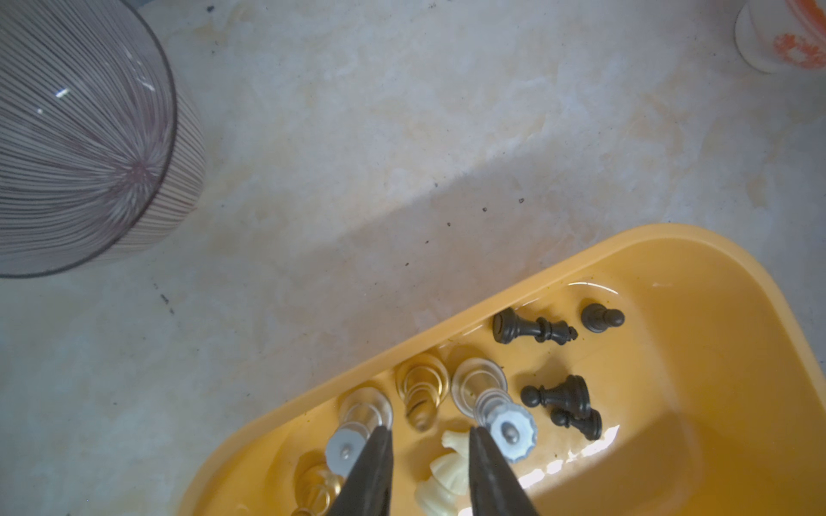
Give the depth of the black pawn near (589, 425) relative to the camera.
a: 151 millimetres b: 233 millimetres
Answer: a
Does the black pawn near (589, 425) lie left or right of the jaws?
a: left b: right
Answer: b
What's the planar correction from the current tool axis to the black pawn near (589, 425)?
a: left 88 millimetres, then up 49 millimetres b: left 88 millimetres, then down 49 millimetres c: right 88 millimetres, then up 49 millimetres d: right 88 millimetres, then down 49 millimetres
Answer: d
